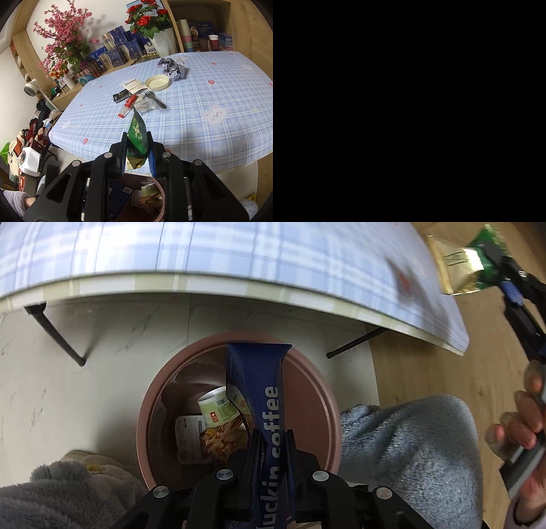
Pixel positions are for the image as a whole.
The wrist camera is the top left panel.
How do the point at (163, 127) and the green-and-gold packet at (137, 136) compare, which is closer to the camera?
Closer: the green-and-gold packet at (137, 136)

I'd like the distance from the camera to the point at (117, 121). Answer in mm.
The depth is 319mm.

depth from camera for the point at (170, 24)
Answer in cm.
I'd estimate 43.8cm.

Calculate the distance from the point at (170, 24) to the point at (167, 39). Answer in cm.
The distance is about 10.3cm.

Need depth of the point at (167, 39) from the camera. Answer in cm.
The depth is 49.4cm.

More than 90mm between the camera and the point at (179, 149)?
yep

